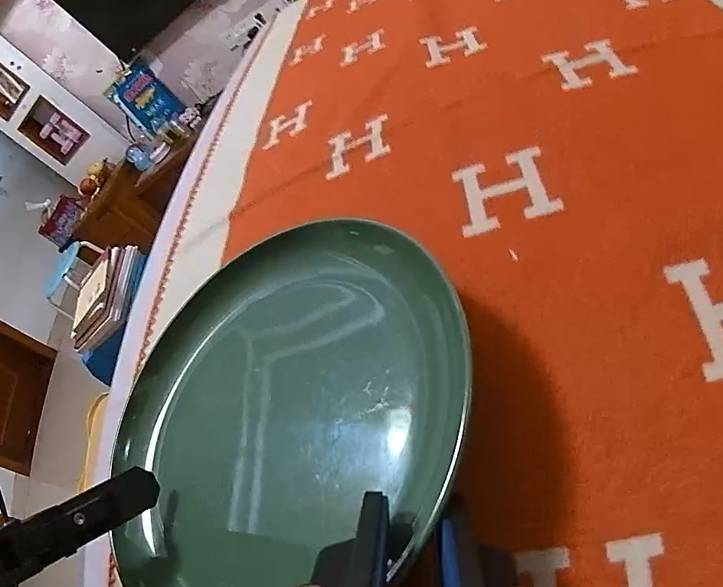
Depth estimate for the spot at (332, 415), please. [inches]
5.8 in.
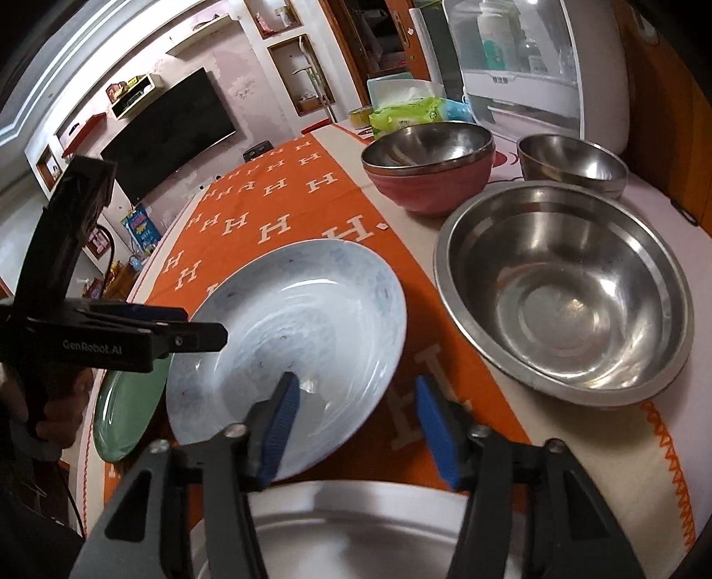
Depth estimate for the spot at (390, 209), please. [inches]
10.3 in.
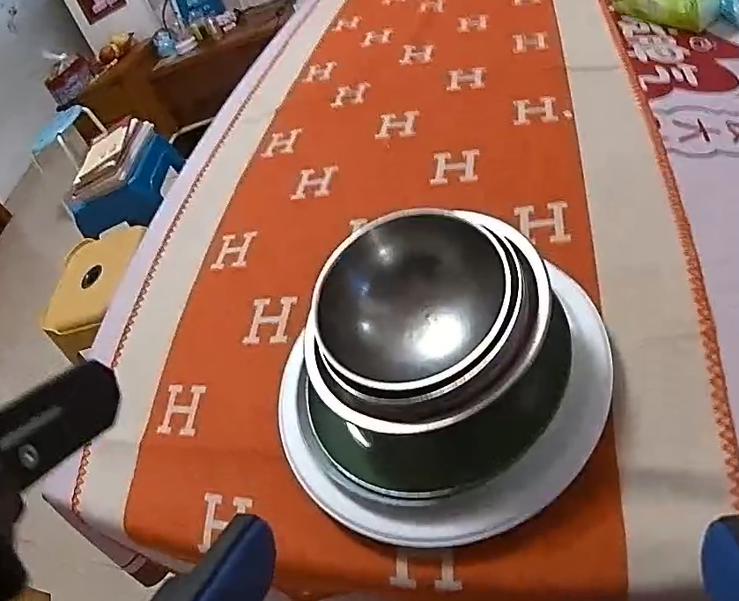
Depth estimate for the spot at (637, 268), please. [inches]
14.3 in.
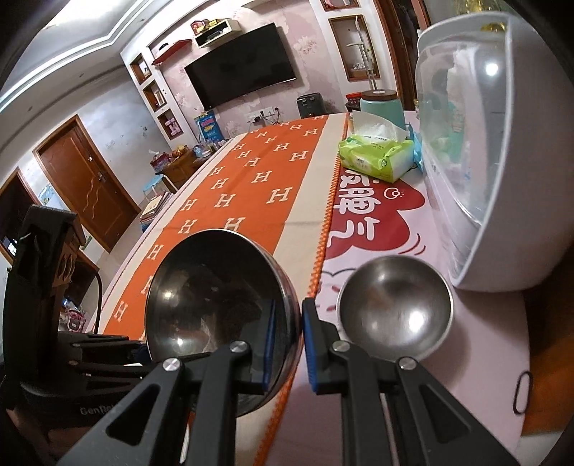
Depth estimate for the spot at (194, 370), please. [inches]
2.6 in.
